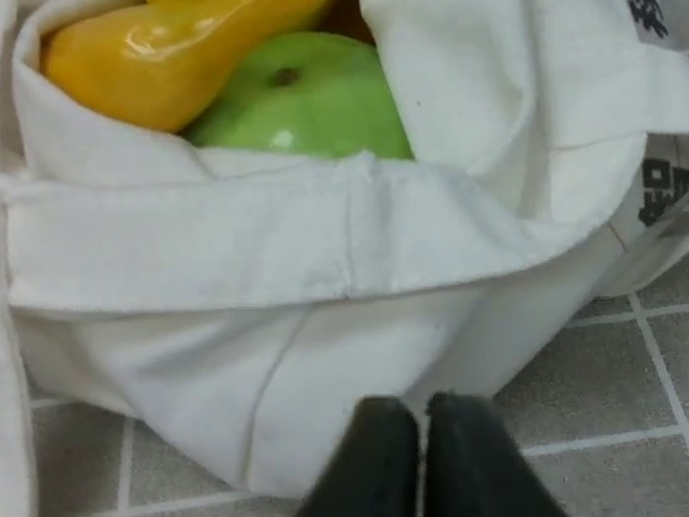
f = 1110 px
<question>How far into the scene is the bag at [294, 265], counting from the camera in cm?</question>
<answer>22.6</answer>
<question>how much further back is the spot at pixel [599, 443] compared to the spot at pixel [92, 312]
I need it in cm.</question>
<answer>4.5</answer>
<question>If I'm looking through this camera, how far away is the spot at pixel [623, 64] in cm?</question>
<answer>24.9</answer>
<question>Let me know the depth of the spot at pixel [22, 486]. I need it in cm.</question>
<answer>25.3</answer>
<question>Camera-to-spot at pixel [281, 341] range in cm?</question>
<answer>23.6</answer>
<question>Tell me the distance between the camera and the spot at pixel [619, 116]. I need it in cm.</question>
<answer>24.4</answer>
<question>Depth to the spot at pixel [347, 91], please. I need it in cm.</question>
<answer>27.3</answer>
